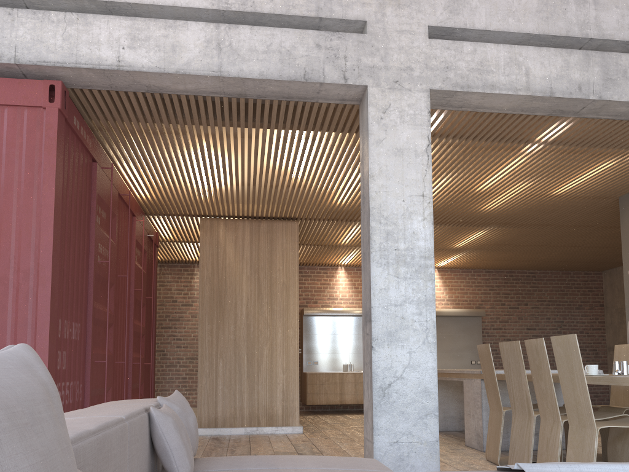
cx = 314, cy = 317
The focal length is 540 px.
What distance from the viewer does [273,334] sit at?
8019 millimetres

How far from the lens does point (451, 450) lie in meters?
6.19

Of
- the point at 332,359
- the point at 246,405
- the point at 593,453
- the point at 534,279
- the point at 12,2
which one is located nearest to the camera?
the point at 593,453

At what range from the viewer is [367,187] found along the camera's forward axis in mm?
4412

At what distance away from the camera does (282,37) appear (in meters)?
4.35

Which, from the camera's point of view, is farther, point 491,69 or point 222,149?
point 222,149

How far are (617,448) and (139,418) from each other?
404 cm

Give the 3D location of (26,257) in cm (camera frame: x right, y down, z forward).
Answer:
(-217, -45, 405)

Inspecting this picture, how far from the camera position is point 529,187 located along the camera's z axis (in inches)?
274

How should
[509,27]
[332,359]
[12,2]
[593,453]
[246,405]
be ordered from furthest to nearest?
[332,359], [246,405], [509,27], [12,2], [593,453]

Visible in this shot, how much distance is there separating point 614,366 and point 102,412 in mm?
4054

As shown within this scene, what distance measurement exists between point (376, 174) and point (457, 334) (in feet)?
27.5

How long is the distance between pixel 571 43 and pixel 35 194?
472cm

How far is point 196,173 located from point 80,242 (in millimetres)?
2080

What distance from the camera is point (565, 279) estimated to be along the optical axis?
13.0 metres

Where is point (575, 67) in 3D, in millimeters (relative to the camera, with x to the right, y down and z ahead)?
(2255, -2154, 4657)

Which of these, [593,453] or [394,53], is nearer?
[593,453]

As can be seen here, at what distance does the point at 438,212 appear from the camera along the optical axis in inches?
319

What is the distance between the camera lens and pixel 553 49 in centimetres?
465

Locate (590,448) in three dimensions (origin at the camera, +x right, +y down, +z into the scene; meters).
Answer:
(1.93, 0.92, 3.77)

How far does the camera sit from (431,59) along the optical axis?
14.7 ft

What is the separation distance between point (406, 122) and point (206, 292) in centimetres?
443

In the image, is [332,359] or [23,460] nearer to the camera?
[23,460]
